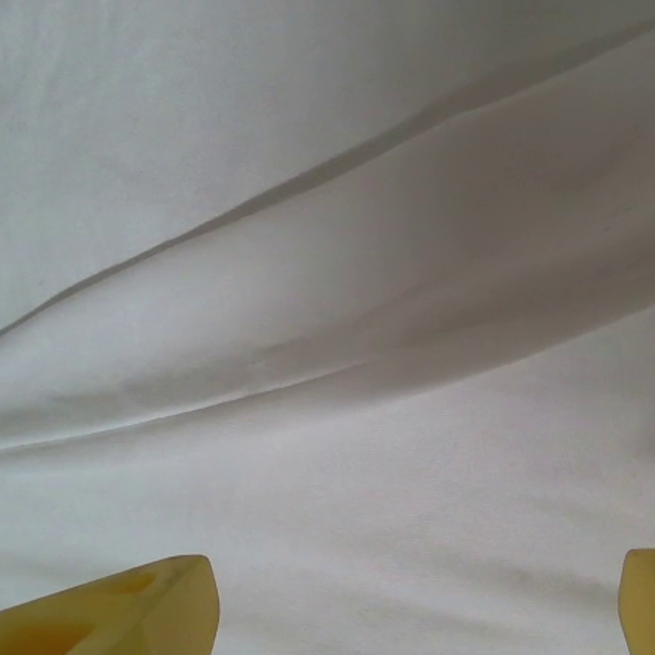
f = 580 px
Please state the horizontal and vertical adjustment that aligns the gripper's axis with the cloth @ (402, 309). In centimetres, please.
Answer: Left 0.3 centimetres, up 2.6 centimetres.
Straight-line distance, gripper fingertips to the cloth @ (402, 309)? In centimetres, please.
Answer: 6.0 centimetres.
